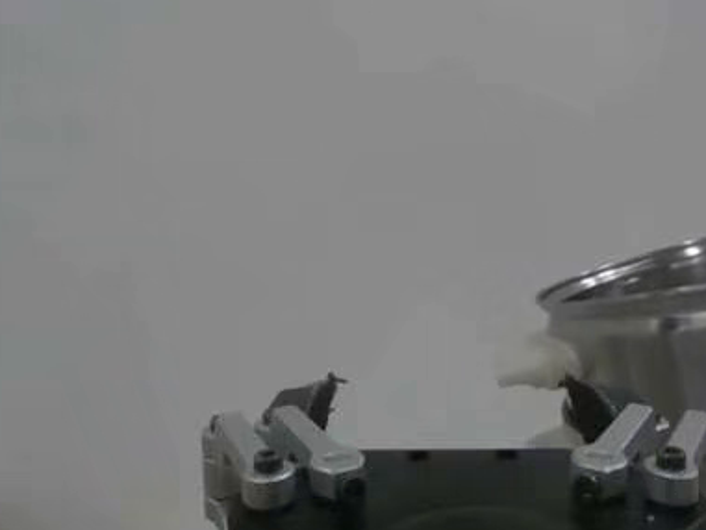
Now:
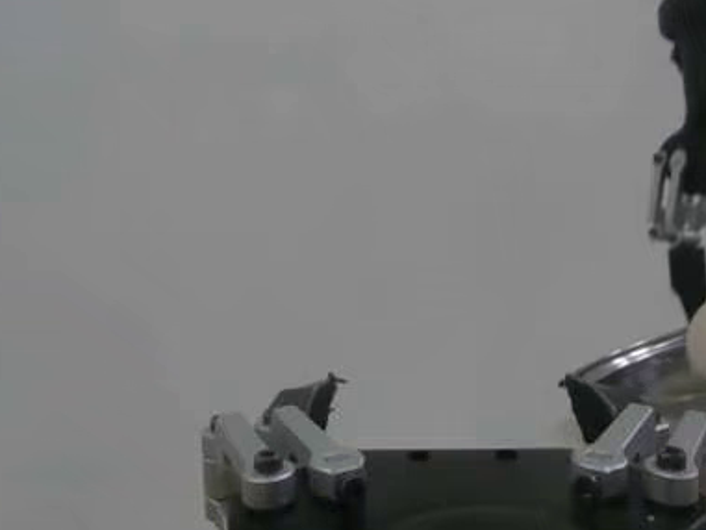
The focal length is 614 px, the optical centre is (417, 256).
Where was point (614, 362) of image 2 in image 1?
[582, 282]
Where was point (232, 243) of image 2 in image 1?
[214, 171]
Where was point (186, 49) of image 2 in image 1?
out of view
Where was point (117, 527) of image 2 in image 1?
[109, 444]
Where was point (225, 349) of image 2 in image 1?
[209, 275]
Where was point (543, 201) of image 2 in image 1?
[523, 132]
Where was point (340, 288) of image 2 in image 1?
[321, 216]
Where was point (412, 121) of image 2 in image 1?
[393, 49]
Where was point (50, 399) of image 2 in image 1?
[38, 323]
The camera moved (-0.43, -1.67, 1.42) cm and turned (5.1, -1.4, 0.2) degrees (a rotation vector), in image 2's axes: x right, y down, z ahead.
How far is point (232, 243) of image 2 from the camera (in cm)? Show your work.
In image 1: (214, 171)
Lens distortion: small
Without the rotation = (214, 171) rotated by (-5.1, 1.4, -0.2) degrees = (232, 227)
Disparity in y = 227 - 243 = -16 px
Pixels from centre = 227 - 256 = -29 px
Depth = (focal length * move down - pixels from centre * move ahead) / disparity = (614 * (-1.67) - (-29) * 1.42) / (-16) = (-1025.38 - (-41.18)) / (-16) = -984.2 / (-16) = 61.5 cm
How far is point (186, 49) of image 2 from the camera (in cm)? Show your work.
In image 1: out of view, so can't triangulate
Depth by eye ≈ 61.5 cm
